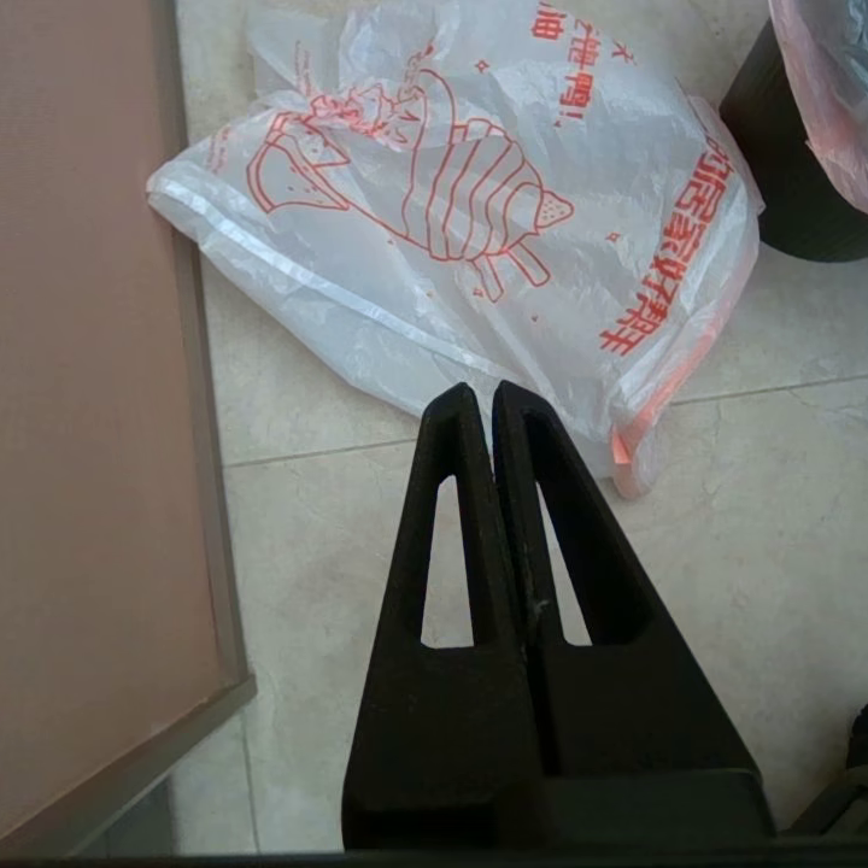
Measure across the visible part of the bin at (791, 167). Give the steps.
Physical size ≈ 18.0 cm
Edge pixels: (731, 86), (860, 259)
Size in pixels = √((860 − 731)² + (259 − 86)²) = 216 px
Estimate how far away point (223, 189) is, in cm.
58.1
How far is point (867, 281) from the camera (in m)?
0.689
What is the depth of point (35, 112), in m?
0.434
